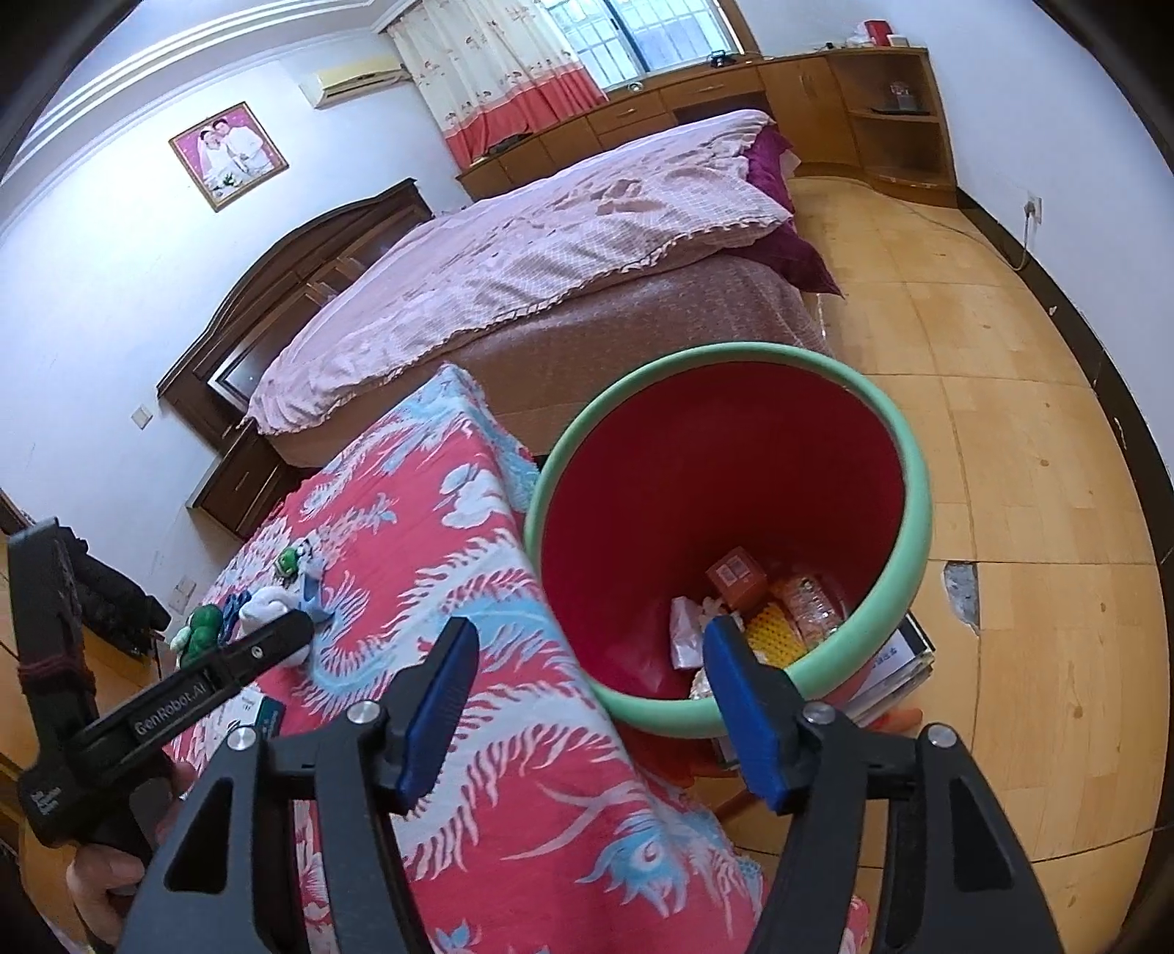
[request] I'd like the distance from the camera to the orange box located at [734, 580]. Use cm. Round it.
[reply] 41 cm.
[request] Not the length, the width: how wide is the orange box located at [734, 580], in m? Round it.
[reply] 0.05 m.
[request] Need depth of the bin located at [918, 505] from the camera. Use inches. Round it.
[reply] 6 in.
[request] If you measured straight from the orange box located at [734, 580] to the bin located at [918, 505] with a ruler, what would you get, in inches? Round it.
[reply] 10 in.
